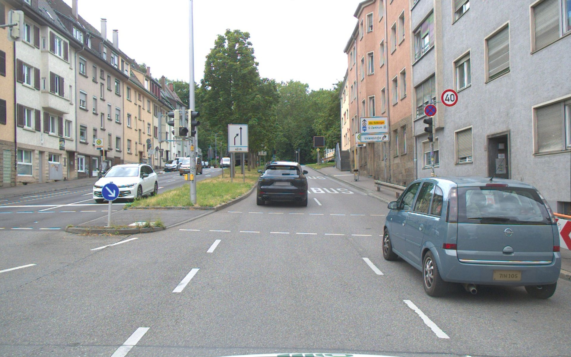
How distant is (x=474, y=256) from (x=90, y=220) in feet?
36.4

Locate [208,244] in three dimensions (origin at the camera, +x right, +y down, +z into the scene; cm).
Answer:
(-171, 138, 1012)

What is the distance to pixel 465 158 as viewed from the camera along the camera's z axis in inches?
742

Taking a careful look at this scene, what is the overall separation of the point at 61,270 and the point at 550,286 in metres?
6.85

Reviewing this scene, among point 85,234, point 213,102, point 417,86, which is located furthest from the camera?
point 213,102

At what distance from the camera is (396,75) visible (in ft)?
94.6

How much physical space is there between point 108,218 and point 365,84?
2594 centimetres

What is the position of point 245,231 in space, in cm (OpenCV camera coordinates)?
(-111, 134, 1206)

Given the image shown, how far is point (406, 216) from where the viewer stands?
26.8ft

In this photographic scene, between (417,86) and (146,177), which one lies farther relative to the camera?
(417,86)

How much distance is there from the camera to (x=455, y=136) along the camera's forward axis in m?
19.3

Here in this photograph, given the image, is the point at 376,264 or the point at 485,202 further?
the point at 376,264

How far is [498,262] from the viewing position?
520 centimetres

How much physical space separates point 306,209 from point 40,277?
11.1 metres

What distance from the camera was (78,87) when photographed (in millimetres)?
42887

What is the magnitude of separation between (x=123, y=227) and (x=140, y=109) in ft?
178

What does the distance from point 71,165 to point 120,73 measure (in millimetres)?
14971

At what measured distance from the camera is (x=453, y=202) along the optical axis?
6.42m

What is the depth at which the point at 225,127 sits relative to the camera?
112 ft

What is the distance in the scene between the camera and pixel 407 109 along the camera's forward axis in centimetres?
2658

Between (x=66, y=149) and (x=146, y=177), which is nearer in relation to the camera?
(x=146, y=177)

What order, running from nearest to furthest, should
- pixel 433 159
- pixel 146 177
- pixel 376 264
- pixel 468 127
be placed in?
pixel 376 264, pixel 468 127, pixel 146 177, pixel 433 159

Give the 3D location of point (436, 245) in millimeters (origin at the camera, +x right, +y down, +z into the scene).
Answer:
(1967, 898, 6466)
